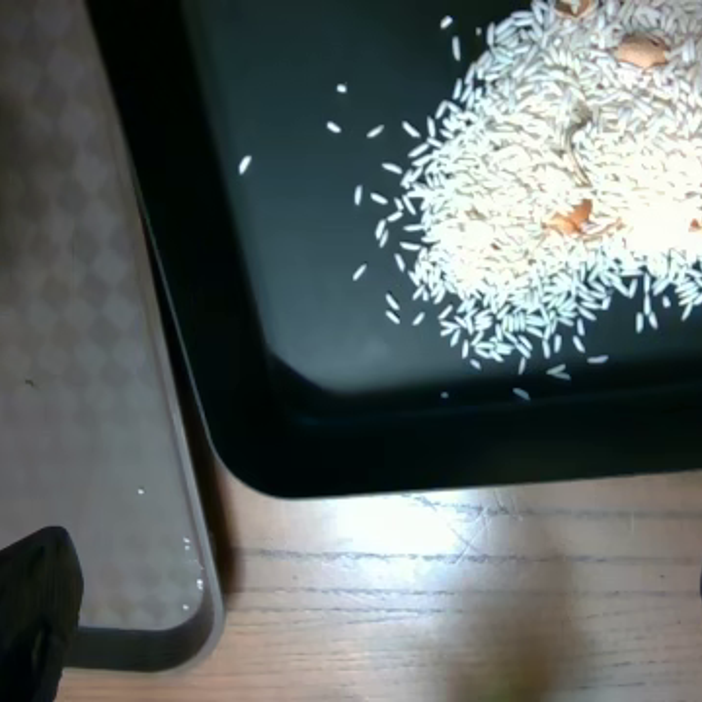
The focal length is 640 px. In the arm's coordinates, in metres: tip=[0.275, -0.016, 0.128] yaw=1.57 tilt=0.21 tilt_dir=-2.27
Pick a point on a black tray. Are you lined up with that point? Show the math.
Black tray: pixel (320, 381)
Spot straight below the gripper: (442, 334)
Offset right in the picture ≈ -0.046 m
Offset up in the picture ≈ -0.021 m
Picture right, in the arm's axes = (cos(yaw), sin(yaw)) = (cos(1.57), sin(1.57)) = (0.001, 1.000)
Picture up, in the arm's axes = (-sin(yaw), cos(yaw)) = (-1.000, 0.001)
Move = offset right × picture right + offset up × picture up = -0.046 × (0.001, 1.000) + (-0.021) × (-1.000, 0.001) = (0.021, -0.046) m
New position = tip + move = (0.275, -0.016) + (0.021, -0.046) = (0.296, -0.062) m
Distance to move = √(0.021² + (-0.046)²) = 0.051 m
Lined up (within 0.02 m)? 0.051 ≥ 0.02, so no
